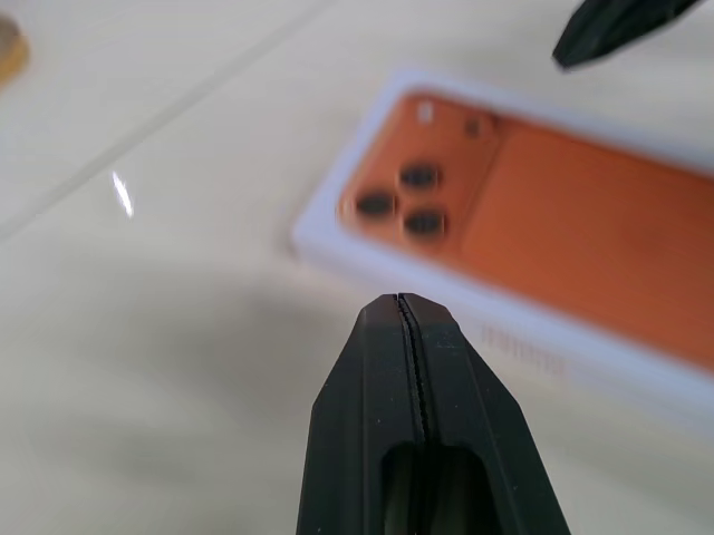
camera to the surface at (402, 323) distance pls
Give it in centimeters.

Around 7.6 centimeters

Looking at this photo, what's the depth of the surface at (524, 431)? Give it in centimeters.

Around 6.1 centimeters

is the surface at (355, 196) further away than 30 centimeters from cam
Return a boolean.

False

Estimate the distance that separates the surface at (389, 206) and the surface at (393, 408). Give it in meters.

Around 0.120 meters

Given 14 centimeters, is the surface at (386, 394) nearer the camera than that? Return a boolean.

True

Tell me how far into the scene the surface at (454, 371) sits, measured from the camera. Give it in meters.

Around 0.066 meters

